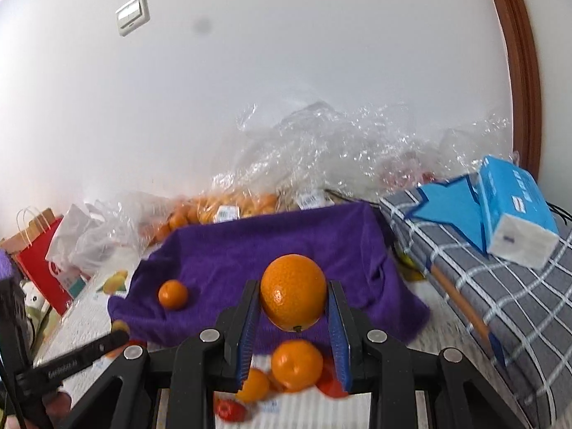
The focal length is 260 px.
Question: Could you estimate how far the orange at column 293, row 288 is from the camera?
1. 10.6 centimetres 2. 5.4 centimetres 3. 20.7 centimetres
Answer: 1.

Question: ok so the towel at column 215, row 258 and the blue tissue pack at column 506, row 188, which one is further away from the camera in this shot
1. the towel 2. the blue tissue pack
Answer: 1.

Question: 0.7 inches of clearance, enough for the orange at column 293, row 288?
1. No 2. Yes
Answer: 1.

